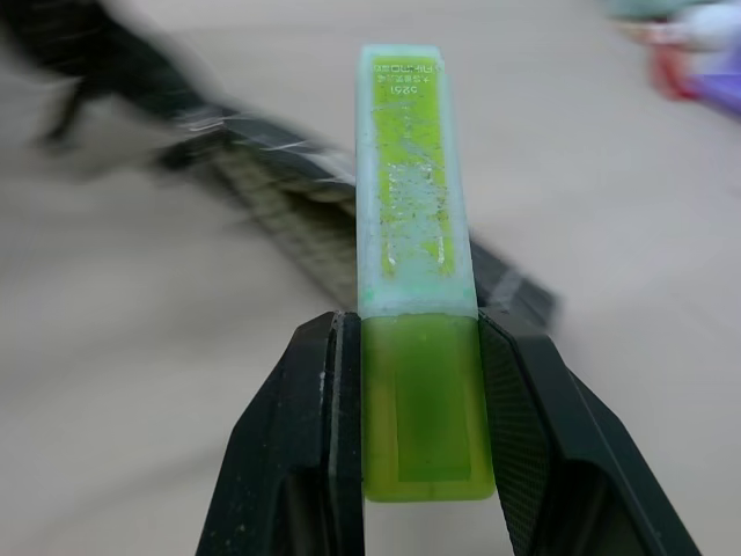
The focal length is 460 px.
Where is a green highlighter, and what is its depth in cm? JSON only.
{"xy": [425, 437], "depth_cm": 8.2}
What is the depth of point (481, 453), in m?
0.08
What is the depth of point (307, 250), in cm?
22.5
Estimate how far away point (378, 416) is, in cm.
8.4
